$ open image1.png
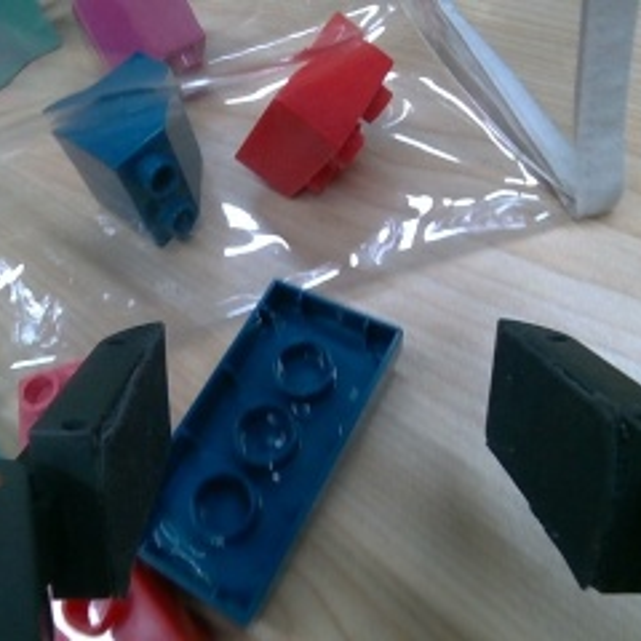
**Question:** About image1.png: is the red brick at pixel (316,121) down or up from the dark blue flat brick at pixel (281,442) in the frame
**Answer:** Up

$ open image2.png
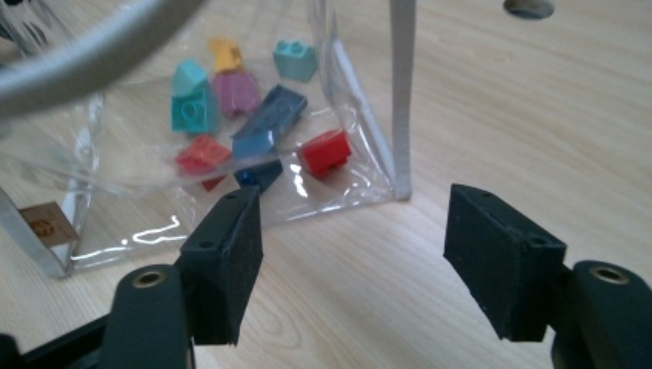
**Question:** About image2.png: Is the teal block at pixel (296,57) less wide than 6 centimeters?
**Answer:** Yes

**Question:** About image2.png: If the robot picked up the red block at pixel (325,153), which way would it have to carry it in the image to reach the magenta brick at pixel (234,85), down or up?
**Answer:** Up

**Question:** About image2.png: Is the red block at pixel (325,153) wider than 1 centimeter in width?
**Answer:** Yes

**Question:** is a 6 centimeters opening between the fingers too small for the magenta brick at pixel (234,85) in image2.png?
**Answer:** No

